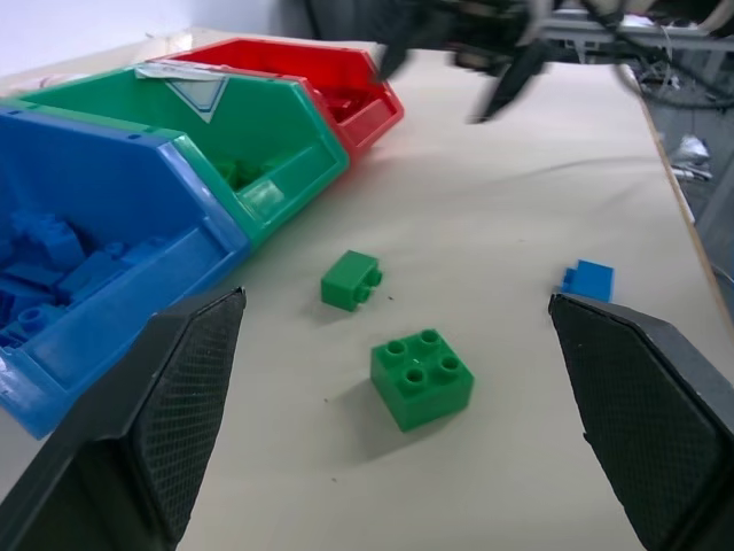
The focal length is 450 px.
estimated depth of the spot at pixel (65,258):
242 mm
farthest of the spot at pixel (541,37) and the spot at pixel (177,293):
the spot at pixel (541,37)
the spot at pixel (685,421) depth value:
61 mm
viewer distance to the spot at pixel (182,212):
215 mm
the spot at pixel (174,232) depth value:
226 mm
the spot at pixel (147,520) camera depth:
62 mm
